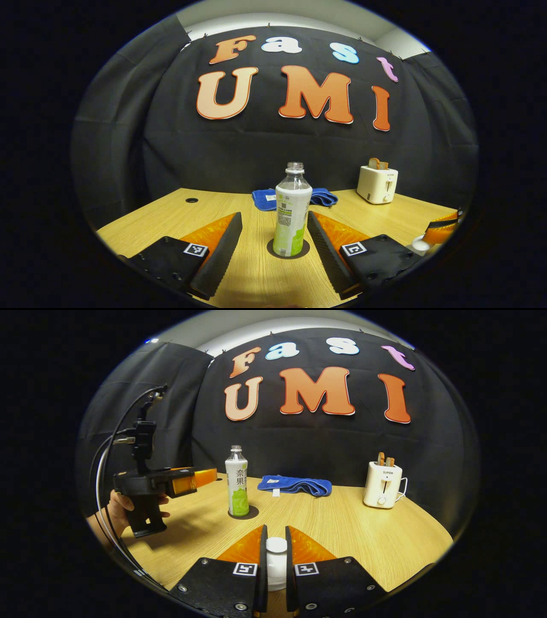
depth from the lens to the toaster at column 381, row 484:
346 millimeters
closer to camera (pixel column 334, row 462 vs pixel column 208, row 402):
Pixel column 334, row 462
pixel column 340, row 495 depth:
527 millimeters
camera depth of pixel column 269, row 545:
107 millimeters
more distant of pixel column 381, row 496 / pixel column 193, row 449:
Pixel column 193, row 449
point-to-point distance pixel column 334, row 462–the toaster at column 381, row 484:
288 millimeters
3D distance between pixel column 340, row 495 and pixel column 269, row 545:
510 millimeters
